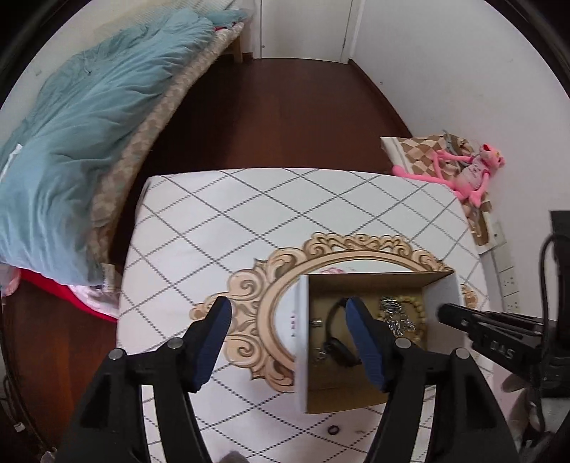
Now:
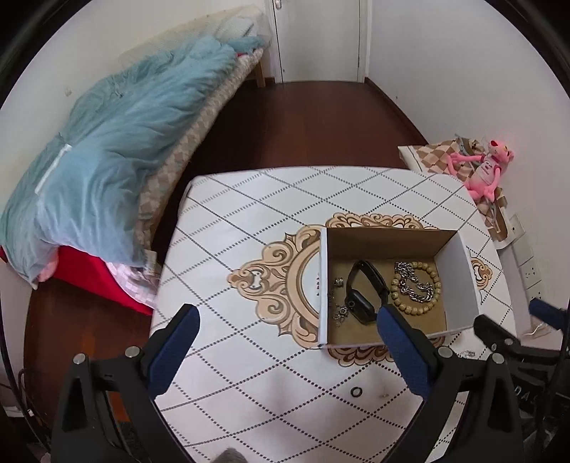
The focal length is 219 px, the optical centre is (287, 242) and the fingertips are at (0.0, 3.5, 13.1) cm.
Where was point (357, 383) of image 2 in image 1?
[333, 422]
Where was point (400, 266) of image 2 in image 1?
[385, 302]
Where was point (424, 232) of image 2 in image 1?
[417, 270]
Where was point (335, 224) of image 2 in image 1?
[313, 248]
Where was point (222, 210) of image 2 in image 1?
[181, 225]
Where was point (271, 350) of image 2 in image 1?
[245, 394]
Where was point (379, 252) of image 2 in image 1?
[364, 286]
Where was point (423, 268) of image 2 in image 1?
[410, 302]
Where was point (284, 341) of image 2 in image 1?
[257, 385]
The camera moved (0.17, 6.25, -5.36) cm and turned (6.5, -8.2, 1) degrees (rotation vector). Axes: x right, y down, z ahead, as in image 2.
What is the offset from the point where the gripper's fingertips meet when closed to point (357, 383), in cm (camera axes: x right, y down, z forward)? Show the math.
Same point in image 1: (333, 422)
Lens distortion: too large to triangulate
Depth by eye ~ 20.2 cm
Right of the camera ~ 8.0 cm
Down from the camera ~ 16.0 cm
Offset = (right, down, depth) - fingertips = (8.0, 16.0, 20.2) - (0.0, 3.5, 13.1) = (8.0, 12.5, 7.1) cm
Is that point where the fingertips would close? no
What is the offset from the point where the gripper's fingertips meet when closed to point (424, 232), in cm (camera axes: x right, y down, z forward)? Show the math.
Same point in image 1: (417, 270)
Lens distortion: too large to triangulate
Depth by eye ~ 22.2 cm
Right of the camera ~ 16.3 cm
Down from the camera ~ -1.1 cm
Offset = (right, down, depth) - fingertips = (16.3, -1.1, 22.2) - (0.0, 3.5, 13.1) = (16.3, -4.6, 9.1) cm
Is that point where the fingertips would close? no
